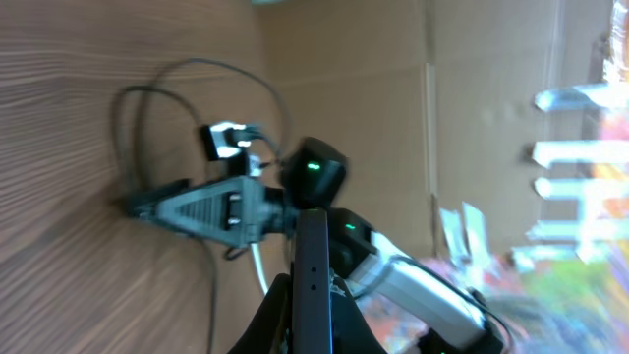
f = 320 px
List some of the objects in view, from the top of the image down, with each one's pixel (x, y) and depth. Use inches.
- brown cardboard panel: [587, 22]; 29.7 in
- brown cardboard panel: [488, 29]; 30.9 in
- brown cardboard panel: [304, 39]; 33.7 in
- brown cardboard panel: [486, 119]; 33.8 in
- brown cardboard panel: [374, 120]; 35.6 in
- brown cardboard panel: [552, 209]; 36.4 in

